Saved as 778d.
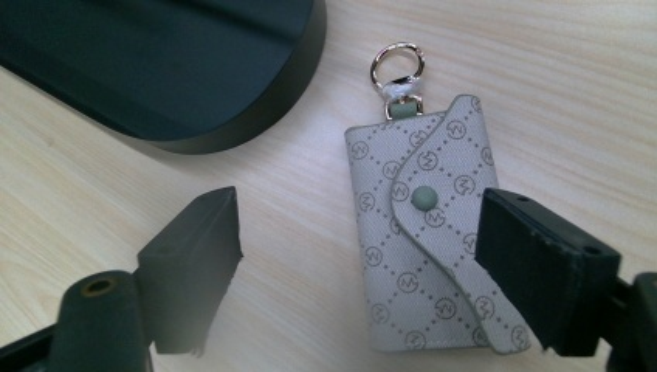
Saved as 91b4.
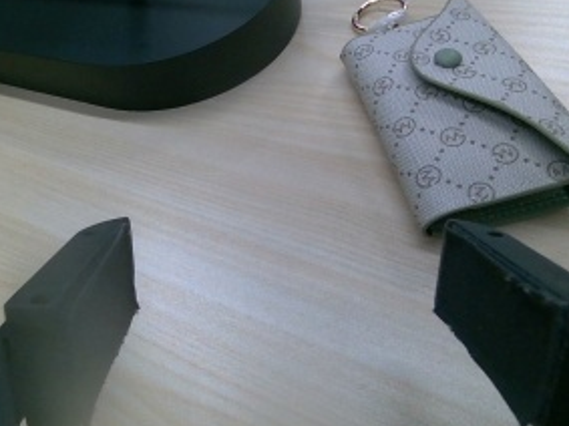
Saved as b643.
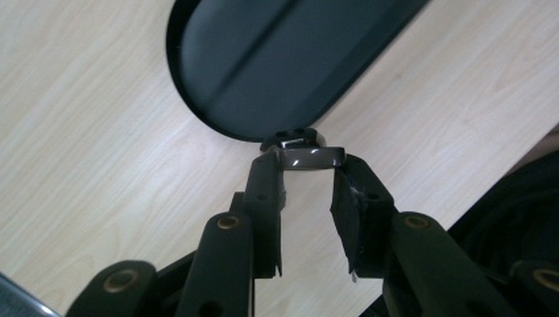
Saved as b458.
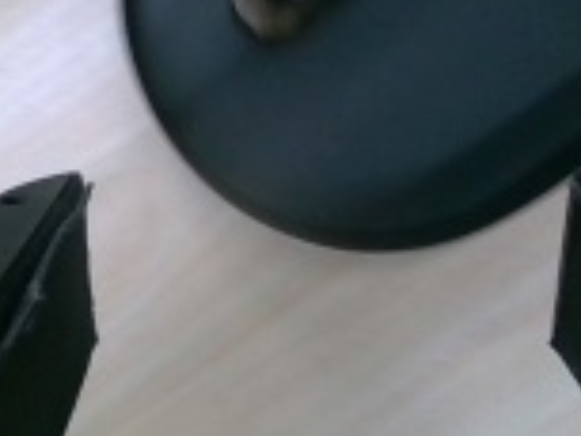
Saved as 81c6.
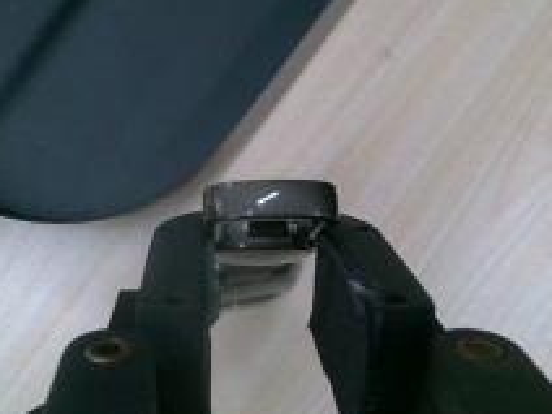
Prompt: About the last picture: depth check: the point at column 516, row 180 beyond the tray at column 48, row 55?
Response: Yes.

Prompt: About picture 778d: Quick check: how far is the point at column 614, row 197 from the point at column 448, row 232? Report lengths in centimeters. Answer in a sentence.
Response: The real-world distance between the point at column 614, row 197 and the point at column 448, row 232 is approximately 8 centimeters.

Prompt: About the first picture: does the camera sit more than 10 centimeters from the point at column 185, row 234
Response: No.

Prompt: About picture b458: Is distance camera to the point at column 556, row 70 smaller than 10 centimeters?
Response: No.

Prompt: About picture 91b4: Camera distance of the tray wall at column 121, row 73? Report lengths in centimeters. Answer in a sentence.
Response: Along the camera's viewing axis, the tray wall at column 121, row 73 is 20 centimeters out.

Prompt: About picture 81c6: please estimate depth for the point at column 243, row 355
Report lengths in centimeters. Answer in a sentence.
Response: The point at column 243, row 355 lies at roughly 23 centimeters from the camera.

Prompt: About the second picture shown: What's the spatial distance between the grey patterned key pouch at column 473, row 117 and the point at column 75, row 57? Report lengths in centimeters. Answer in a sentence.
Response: The straight-line distance between the grey patterned key pouch at column 473, row 117 and the point at column 75, row 57 is 22 centimeters.

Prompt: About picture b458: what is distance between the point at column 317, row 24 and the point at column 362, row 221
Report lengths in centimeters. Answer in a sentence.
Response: In the real scene, the point at column 317, row 24 and the point at column 362, row 221 are separated by 6 centimeters, point to point.

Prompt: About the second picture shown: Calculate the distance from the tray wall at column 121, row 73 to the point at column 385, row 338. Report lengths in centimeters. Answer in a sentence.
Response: The distance of the tray wall at column 121, row 73 from the point at column 385, row 338 is about 17 centimeters.

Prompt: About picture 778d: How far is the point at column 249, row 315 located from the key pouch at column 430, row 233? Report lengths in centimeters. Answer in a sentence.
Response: The segment joining the point at column 249, row 315 and the key pouch at column 430, row 233 has a length of 10 centimeters.

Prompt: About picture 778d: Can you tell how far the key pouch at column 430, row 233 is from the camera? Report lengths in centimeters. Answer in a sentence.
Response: The scene depth at the key pouch at column 430, row 233 is 14 centimeters.

